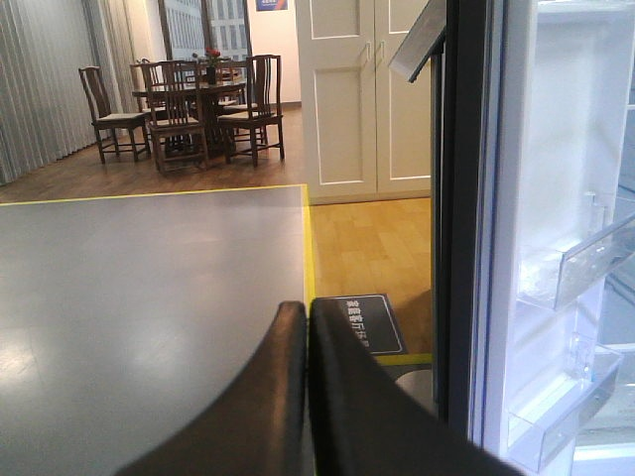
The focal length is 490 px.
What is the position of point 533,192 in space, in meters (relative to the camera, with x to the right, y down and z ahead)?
(0.323, -0.034, 0.701)

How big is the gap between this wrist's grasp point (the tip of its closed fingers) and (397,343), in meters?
1.76

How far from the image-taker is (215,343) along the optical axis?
6.182 ft

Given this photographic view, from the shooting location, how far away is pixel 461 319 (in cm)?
70.6

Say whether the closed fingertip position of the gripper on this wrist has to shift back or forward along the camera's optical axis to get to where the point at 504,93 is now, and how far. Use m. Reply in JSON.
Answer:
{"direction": "forward", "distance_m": 0.474}

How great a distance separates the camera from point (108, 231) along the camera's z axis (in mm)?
3284

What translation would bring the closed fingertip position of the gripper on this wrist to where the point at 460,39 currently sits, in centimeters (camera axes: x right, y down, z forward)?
(18.8, -24.7, 48.0)

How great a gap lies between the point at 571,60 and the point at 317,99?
9.297 feet

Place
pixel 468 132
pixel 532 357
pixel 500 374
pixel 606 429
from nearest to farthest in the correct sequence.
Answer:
pixel 468 132 < pixel 500 374 < pixel 532 357 < pixel 606 429

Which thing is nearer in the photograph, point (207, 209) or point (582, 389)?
point (582, 389)

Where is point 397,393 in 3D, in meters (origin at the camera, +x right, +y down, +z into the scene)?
(0.014, 0.028, 0.078)

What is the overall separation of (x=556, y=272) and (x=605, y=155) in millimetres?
262

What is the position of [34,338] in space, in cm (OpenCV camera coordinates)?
(-111.8, 50.2, 203.3)

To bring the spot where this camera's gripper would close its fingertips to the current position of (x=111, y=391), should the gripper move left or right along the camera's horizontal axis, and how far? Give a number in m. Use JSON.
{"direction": "left", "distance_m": 0.654}

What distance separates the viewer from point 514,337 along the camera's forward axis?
28.73 inches

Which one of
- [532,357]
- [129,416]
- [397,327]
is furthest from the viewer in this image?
[397,327]

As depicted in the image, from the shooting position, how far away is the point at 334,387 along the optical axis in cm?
8.0

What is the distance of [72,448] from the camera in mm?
1424

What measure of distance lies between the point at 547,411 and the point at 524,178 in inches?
18.16

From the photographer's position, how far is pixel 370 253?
2.64 meters

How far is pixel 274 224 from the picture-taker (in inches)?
122.84

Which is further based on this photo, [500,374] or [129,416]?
[129,416]

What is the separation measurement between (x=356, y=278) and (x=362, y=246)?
404 mm

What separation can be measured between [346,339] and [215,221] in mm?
3223

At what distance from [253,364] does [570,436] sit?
1.05m

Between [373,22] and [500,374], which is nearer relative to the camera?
[500,374]

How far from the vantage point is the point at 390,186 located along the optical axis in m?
3.62
